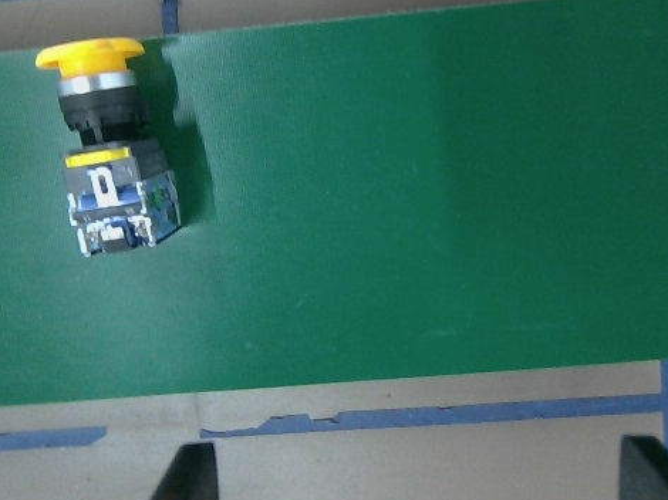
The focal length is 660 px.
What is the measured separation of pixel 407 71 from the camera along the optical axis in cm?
26.4

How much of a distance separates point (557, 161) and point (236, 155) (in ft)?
0.43

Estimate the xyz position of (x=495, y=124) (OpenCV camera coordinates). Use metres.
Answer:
(0.066, -0.051, 0.263)

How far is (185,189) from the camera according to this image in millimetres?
278

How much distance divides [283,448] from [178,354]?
0.11 m

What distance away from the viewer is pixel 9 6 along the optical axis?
13.51 inches

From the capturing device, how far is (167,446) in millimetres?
372

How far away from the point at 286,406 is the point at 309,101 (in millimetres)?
174

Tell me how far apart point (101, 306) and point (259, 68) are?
0.396ft

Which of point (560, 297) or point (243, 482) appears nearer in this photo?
point (560, 297)

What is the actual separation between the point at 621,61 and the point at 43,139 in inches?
9.44

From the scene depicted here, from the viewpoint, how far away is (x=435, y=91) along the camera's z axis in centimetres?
26.4

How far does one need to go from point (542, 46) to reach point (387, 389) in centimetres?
19.3

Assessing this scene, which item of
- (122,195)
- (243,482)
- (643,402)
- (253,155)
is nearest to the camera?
(122,195)

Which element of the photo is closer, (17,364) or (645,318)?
(645,318)

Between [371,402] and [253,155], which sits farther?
[371,402]

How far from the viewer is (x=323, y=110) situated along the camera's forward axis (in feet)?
0.88

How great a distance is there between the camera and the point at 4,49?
0.35 meters

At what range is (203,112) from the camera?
0.27 m

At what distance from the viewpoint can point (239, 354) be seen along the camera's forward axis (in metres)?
0.28

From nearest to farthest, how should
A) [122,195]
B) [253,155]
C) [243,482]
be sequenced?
[122,195] < [253,155] < [243,482]

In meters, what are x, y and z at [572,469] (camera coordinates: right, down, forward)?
(0.128, 0.118, 0.355)

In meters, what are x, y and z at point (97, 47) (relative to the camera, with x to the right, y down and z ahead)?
(-0.091, -0.078, 0.255)
